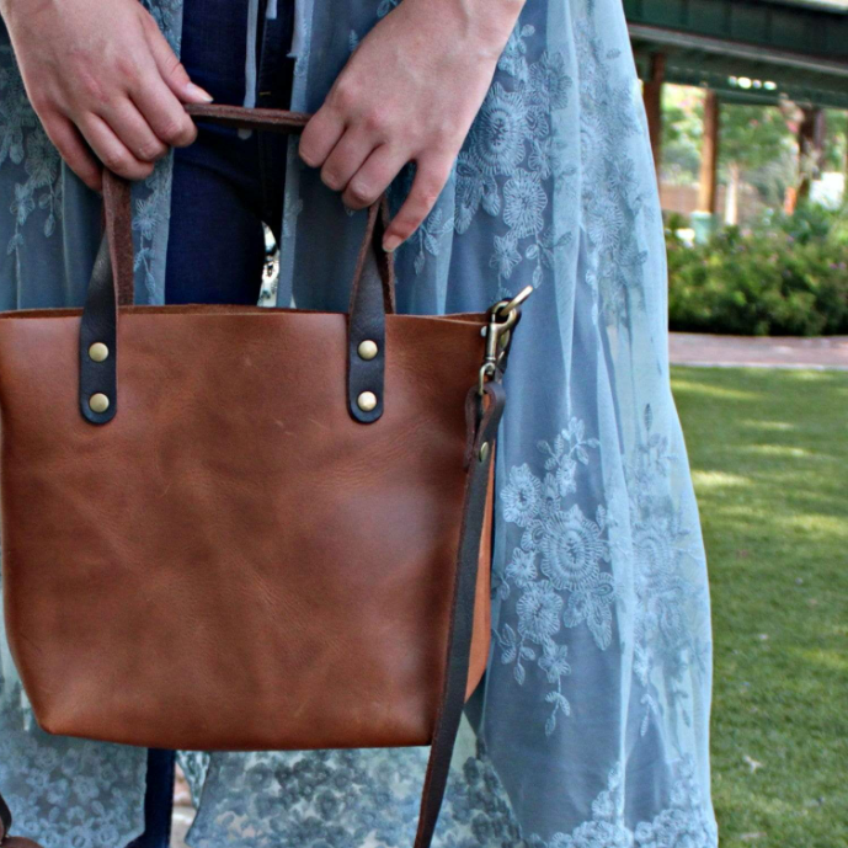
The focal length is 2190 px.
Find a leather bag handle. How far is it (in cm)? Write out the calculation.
Position in the image: (122, 287)
Edge pixels: (90, 284), (395, 289)
Size in pixels = √((395 − 90)² + (289 − 284)²) = 305 px
True size ≈ 20.4 cm
Distance from the camera = focal length × true size ÷ size in pixels = 2190 × 20.4 ÷ 305 = 146.5 cm
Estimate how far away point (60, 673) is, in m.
1.511
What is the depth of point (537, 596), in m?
1.558
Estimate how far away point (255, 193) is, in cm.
157.4
